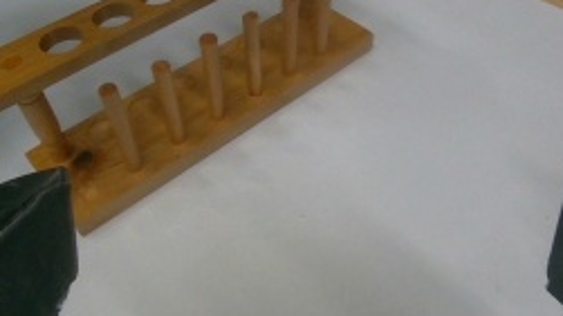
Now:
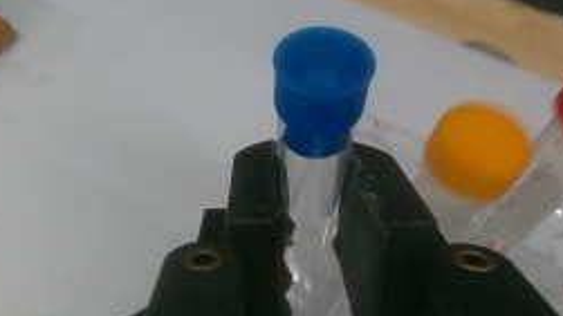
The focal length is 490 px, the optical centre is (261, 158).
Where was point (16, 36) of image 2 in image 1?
[372, 46]
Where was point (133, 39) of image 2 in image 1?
[463, 60]
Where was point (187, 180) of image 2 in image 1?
[518, 173]
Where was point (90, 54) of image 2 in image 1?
[429, 67]
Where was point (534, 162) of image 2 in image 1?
out of view
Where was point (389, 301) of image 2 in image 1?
on the gripper
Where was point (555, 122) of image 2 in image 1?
out of view
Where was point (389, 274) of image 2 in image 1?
on the gripper
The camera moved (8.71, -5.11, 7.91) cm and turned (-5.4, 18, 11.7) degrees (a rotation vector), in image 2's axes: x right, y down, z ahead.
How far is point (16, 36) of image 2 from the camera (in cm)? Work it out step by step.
Match in image 1: (372, 46)
Lens distortion: small
Without the rotation = (372, 46) rotated by (5.4, -18, -11.7) degrees = (188, -7)
Disparity in x = 188 - 16 = 172 px
Pixels from centre = 188 - 261 = -73 px
Depth = (focal length * move right - pixels from centre * move ahead) / disparity = (490 * 8.71 - (-73) * 7.91) / 172 = (4267.9 - (-577.43)) / 172 = 4845.33 / 172 = 28.2 cm
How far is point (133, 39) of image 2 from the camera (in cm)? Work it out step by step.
Match in image 1: (463, 60)
Lens distortion: small
Without the rotation = (463, 60) rotated by (5.4, -18, -11.7) degrees = (275, -3)
Disparity in x = 275 - 133 = 142 px
Pixels from centre = 275 - 261 = 14 px
Depth = (focal length * move right - pixels from centre * move ahead) / disparity = (490 * 8.71 - 14 * 7.91) / 142 = (4267.9 - 110.74) / 142 = 4157.16 / 142 = 29.3 cm
